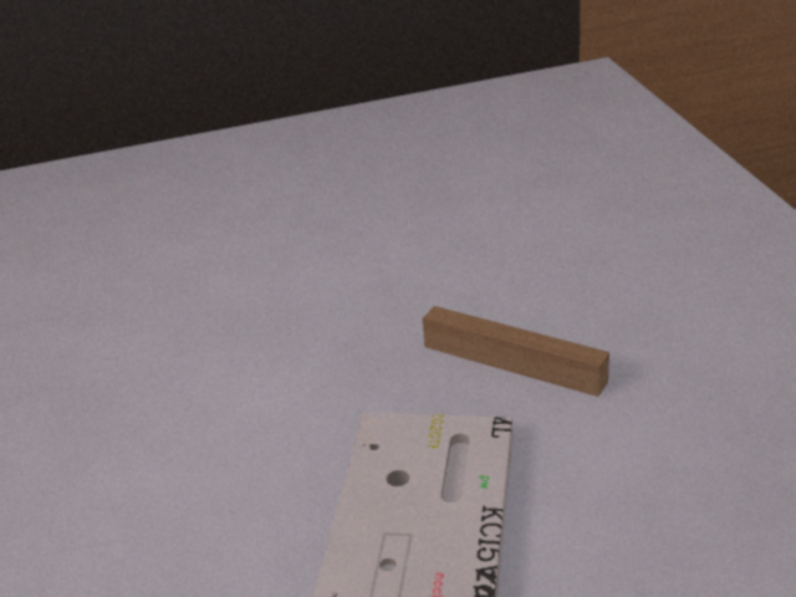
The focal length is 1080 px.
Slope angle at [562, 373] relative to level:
90°
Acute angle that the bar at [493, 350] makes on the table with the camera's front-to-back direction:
56°
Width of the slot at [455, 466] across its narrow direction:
0.3 in
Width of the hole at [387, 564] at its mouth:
0.3 in
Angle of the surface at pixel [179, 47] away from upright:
0°
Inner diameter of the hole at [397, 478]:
0.4 in
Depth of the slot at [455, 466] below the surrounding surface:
0.2 in
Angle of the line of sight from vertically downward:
56°
